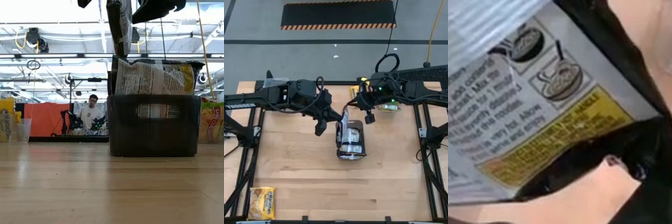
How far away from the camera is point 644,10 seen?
568 mm

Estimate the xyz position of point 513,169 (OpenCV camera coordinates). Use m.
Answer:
(-0.011, 0.015, 0.118)

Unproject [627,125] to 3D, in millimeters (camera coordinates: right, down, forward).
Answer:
(16, 3, 106)

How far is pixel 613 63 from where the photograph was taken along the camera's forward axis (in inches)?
3.85

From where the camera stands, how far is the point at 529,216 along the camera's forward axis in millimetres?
394

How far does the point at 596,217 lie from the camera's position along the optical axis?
41.2cm

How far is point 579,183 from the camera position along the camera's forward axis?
1.393 feet

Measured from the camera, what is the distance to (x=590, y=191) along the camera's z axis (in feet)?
1.39

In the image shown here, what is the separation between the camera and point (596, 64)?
3.84 inches

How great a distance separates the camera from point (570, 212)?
40.7cm

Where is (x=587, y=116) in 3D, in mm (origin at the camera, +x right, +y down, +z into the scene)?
(7, 1, 106)

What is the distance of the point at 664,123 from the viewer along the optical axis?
0.10 m
